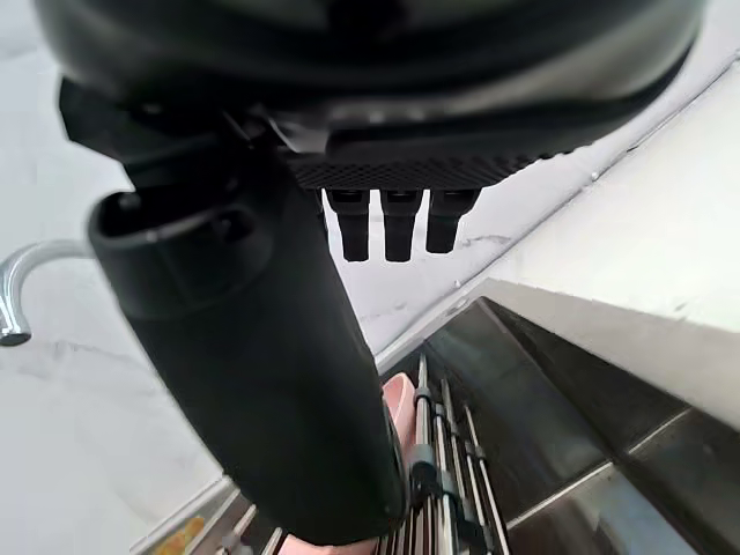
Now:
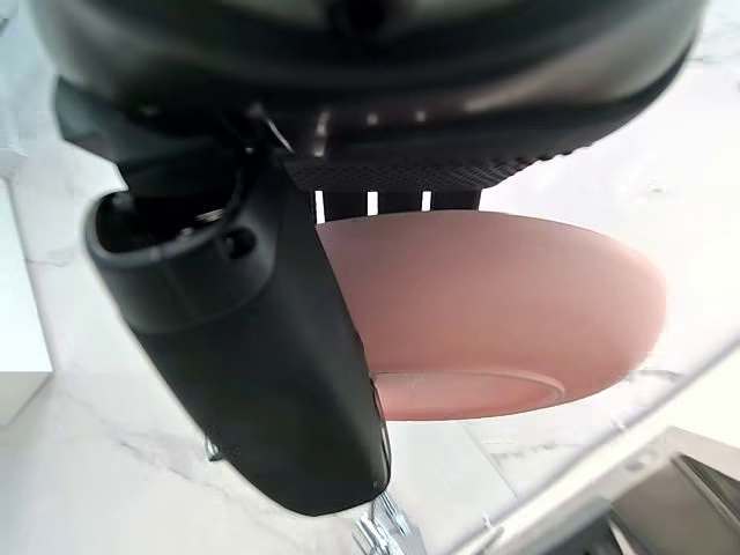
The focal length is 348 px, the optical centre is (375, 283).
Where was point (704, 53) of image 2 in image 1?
out of view
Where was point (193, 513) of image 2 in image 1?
[60, 410]
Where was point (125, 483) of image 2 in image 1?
out of view
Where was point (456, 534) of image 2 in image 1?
hidden
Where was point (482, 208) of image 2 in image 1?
hidden
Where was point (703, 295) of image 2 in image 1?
hidden
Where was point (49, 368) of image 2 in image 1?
out of view
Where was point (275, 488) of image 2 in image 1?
on the gripper
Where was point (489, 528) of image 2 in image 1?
hidden
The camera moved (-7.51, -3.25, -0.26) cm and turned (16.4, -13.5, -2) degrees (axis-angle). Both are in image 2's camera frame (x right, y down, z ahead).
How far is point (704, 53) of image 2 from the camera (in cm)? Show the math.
Same point in image 1: out of view, so can't triangulate
Estimated depth: about 43.9 cm
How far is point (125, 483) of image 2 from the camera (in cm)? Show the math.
Same point in image 1: out of view, so can't triangulate
Estimated depth: about 64.5 cm
